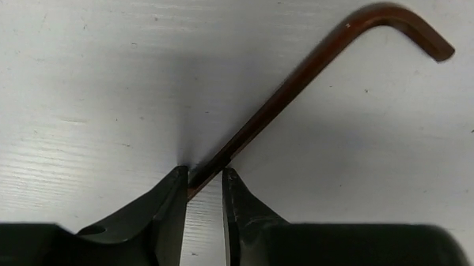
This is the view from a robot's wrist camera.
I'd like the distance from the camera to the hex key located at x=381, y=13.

About 0.092 m

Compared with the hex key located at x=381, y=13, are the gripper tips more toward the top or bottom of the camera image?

Bottom

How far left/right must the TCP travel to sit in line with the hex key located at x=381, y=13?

Right 0.055 m

